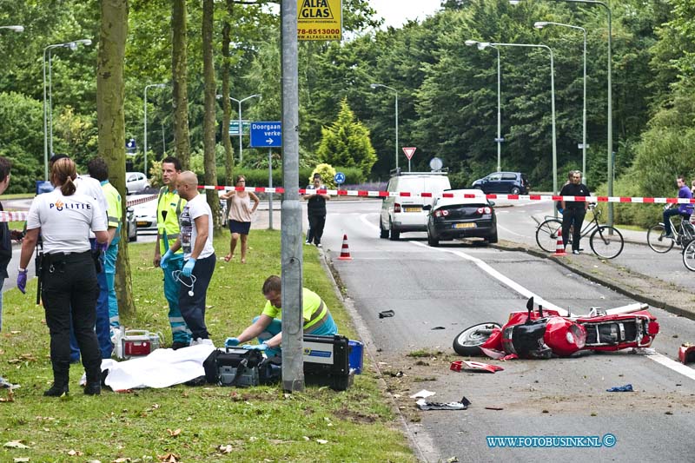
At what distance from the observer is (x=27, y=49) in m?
59.2

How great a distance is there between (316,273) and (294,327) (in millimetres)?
11516

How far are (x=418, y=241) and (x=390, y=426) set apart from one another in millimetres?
25280

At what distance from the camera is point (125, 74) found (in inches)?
1228

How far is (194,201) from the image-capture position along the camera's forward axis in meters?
11.0

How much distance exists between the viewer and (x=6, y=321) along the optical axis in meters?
13.6

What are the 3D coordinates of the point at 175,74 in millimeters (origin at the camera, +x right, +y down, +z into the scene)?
(-3592, -3275, 24281)

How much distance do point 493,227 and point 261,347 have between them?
67.5 ft

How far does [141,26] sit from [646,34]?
52565 mm

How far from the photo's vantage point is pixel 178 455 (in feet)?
22.6

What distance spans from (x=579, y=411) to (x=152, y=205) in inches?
1276

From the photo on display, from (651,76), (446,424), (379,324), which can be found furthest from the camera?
(651,76)

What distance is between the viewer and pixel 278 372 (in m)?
9.66

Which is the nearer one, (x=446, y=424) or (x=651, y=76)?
(x=446, y=424)

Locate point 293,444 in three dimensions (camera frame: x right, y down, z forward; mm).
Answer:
(-344, 1349, 7387)

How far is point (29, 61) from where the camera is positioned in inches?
2655

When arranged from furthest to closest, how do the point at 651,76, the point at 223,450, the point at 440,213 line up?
the point at 651,76
the point at 440,213
the point at 223,450

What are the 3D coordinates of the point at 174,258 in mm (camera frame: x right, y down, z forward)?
(-1708, 265, 11484)

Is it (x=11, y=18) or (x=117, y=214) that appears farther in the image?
(x=11, y=18)

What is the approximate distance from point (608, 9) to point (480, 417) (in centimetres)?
3220

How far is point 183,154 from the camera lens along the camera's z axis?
25.3m

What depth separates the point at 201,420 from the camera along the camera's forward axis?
798 cm

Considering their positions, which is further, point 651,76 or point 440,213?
point 651,76
